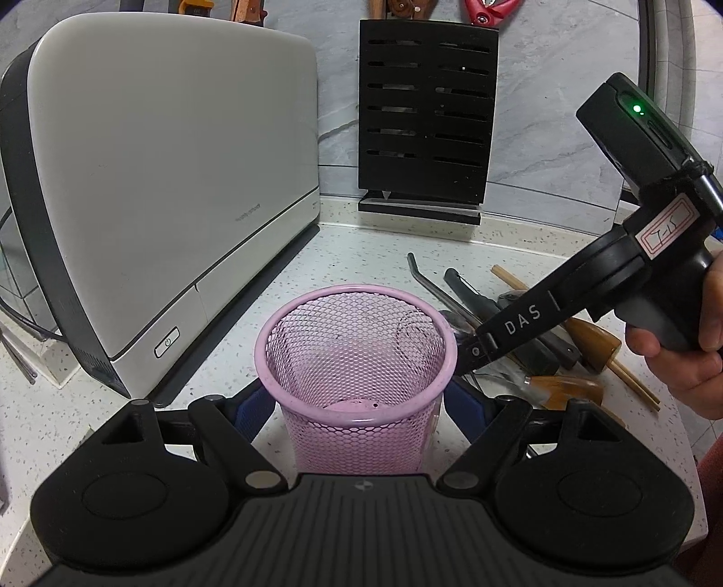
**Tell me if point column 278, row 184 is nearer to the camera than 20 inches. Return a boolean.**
true

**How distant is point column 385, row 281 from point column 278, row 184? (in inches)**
6 inches

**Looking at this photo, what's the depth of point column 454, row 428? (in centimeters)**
21 centimeters

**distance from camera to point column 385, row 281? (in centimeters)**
37 centimeters

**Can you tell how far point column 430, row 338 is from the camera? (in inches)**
6 inches

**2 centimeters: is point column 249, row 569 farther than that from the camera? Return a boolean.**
true

